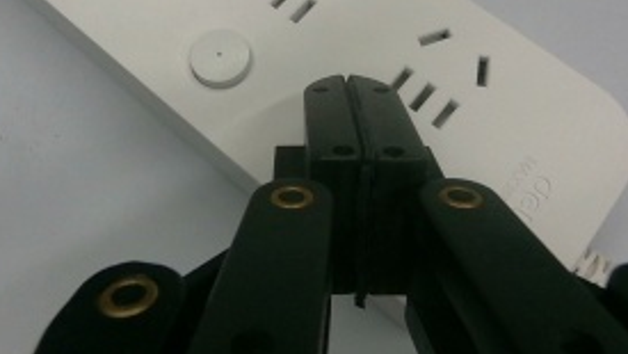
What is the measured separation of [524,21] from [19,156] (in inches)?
6.31

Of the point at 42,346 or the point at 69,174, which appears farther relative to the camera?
the point at 69,174

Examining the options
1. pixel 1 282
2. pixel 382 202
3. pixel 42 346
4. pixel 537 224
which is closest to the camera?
pixel 42 346

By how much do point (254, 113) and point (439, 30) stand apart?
5.0 centimetres

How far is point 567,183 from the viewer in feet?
0.360

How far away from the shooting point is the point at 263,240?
68 mm

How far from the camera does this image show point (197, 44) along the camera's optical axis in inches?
4.72

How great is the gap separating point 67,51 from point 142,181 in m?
0.052

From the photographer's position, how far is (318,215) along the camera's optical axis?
73 millimetres

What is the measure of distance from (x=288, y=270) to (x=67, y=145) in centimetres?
11.2

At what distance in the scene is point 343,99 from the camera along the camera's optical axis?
0.316 feet

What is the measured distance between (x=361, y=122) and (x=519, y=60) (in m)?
0.052

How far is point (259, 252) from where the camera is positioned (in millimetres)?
65

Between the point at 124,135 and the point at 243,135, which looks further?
the point at 124,135

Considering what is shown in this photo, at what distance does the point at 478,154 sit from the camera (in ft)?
0.367

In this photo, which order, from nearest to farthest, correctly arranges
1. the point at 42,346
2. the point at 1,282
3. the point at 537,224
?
the point at 42,346 → the point at 537,224 → the point at 1,282

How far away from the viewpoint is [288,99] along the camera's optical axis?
0.384ft

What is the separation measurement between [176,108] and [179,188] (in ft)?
0.107

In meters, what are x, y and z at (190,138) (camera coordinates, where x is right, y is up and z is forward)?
(-0.033, 0.011, 0.133)

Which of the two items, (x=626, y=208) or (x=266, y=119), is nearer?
(x=266, y=119)

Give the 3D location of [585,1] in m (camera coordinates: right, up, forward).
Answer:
(0.087, 0.056, 0.155)

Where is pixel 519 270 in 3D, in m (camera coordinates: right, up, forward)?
(0.026, -0.012, 0.063)

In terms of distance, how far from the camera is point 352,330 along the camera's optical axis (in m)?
0.131
